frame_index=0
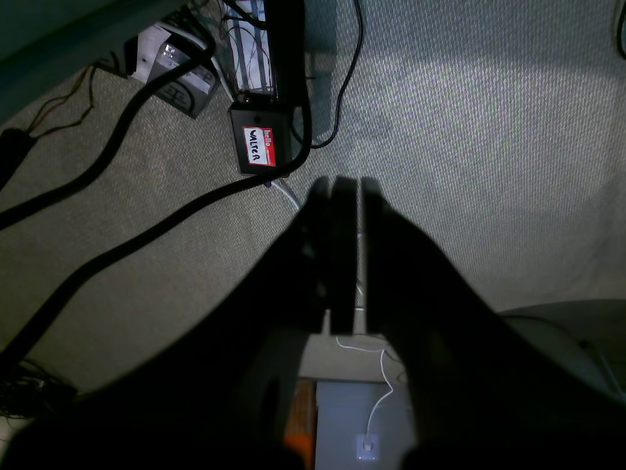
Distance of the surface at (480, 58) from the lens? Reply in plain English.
Roughly 62.7 cm from the viewpoint.

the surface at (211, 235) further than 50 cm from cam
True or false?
true

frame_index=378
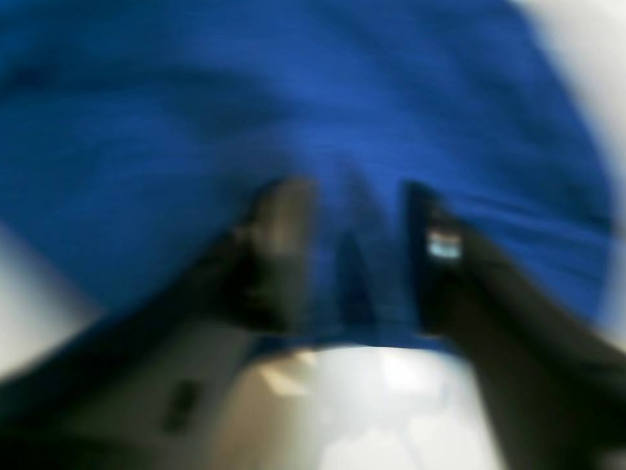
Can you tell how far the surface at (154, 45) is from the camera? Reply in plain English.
The depth is 14.9 cm.

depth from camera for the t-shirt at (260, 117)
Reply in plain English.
Maybe 15.2 cm.

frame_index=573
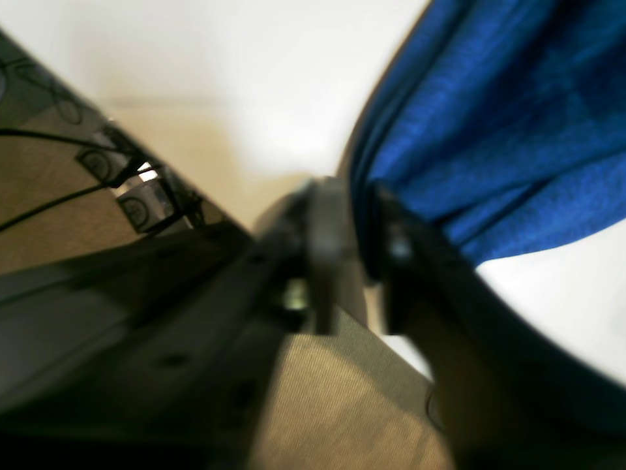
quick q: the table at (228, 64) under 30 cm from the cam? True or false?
true

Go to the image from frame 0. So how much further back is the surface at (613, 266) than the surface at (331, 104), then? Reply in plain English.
Looks like 21.6 cm.

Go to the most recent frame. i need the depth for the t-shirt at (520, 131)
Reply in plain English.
Somewhere near 11.2 cm.

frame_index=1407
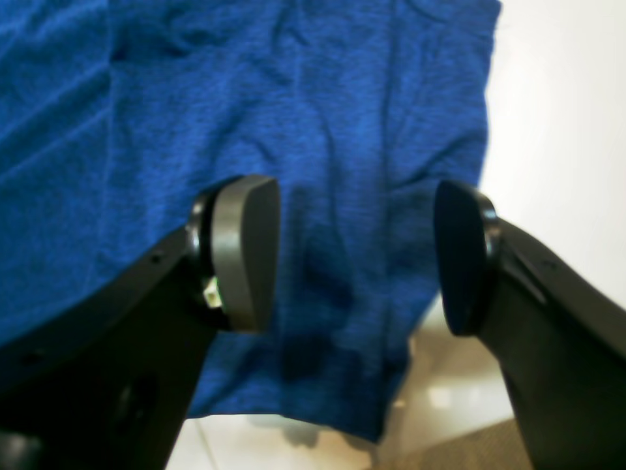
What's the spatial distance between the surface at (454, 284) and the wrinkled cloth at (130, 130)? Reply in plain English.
Approximately 18.3 cm.

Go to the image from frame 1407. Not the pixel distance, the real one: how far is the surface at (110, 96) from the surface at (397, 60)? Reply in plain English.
15.2 cm

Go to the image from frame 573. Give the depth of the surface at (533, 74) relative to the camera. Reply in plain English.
It's about 11.3 cm away.

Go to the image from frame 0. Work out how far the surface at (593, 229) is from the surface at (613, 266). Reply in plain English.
Best guess: 18.4 cm.

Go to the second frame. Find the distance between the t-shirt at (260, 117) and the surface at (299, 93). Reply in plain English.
Roughly 2.0 cm in a straight line.

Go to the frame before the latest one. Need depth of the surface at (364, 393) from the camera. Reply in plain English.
The depth is 96.0 cm.

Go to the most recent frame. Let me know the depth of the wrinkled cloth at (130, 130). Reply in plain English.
It's 20.0 cm away.

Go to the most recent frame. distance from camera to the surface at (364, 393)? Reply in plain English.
I'd estimate 17.6 cm.

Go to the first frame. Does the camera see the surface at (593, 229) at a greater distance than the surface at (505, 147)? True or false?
true

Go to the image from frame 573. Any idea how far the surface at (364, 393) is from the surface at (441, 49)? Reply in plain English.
Straight line: 98.2 cm.

